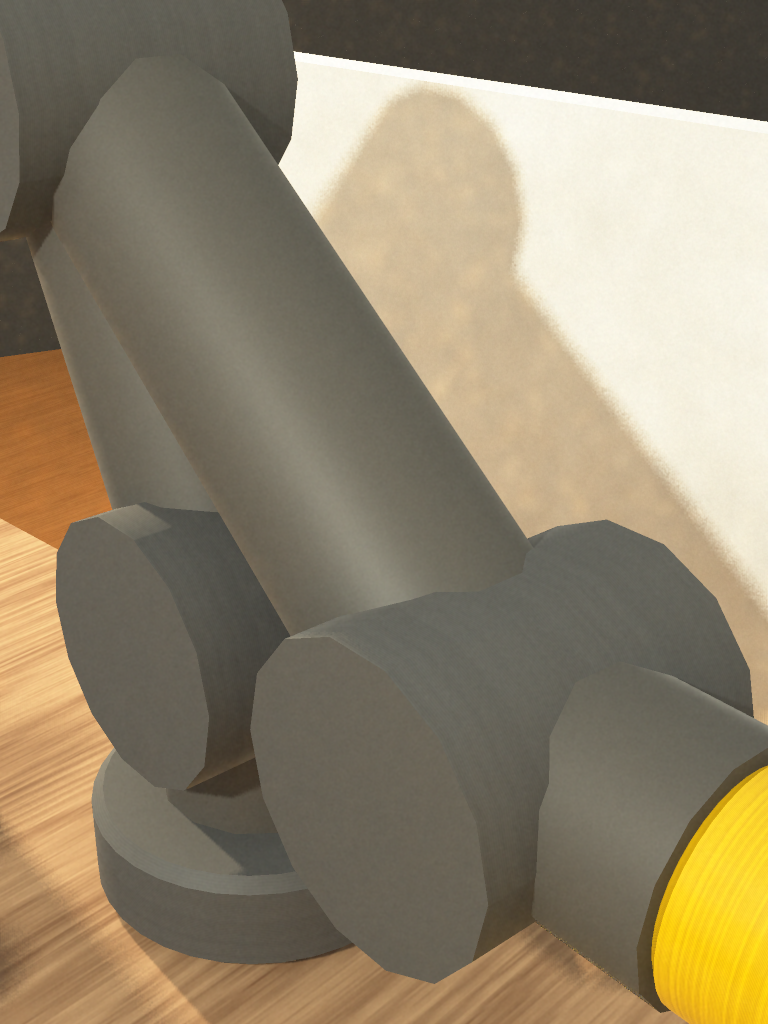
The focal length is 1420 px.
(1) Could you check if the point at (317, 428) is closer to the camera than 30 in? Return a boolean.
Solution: true
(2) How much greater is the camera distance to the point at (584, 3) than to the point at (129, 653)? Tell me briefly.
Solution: My estimate is 135.4 in.
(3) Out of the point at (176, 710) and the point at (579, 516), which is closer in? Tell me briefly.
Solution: That would be the point at (176, 710).
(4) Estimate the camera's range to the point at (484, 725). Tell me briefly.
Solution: Close to 11.9 in.
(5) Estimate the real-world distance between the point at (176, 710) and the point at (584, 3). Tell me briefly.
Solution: Straight line: 149.1 in.
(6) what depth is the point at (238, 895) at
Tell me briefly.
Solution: 16.8 in.
